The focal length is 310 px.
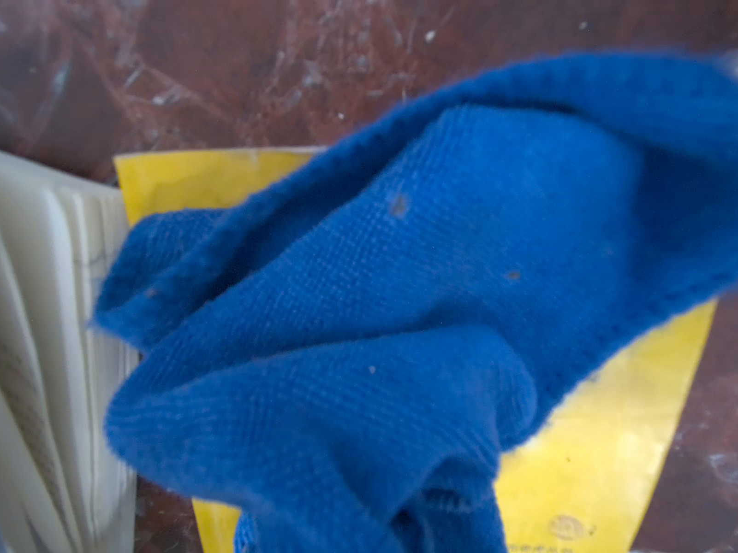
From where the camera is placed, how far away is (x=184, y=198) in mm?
86

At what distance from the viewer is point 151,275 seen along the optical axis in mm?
74

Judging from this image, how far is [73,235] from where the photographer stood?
81 mm

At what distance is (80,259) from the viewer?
0.082m

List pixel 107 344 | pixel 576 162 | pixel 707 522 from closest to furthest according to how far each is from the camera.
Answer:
pixel 576 162, pixel 107 344, pixel 707 522

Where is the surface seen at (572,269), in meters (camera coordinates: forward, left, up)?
(0.074, -0.047, 0.002)

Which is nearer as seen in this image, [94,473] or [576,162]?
[576,162]

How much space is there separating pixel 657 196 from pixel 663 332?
4.3cm

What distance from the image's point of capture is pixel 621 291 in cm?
7.7

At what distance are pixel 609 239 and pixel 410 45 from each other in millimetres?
62

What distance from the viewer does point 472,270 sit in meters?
0.072

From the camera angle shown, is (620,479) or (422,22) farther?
(620,479)

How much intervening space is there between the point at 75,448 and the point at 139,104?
0.101m

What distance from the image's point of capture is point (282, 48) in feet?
0.249

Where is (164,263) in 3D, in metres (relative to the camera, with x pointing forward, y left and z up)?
(0.074, 0.050, 0.003)

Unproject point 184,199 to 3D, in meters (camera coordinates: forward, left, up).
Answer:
(0.087, 0.053, 0.020)

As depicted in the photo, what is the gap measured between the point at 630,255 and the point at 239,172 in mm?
99

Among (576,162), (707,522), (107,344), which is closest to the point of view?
(576,162)

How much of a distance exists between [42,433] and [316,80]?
0.409ft

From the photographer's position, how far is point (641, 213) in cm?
7.1

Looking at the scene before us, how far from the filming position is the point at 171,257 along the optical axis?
2.91 inches

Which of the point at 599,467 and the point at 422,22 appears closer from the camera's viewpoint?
the point at 422,22
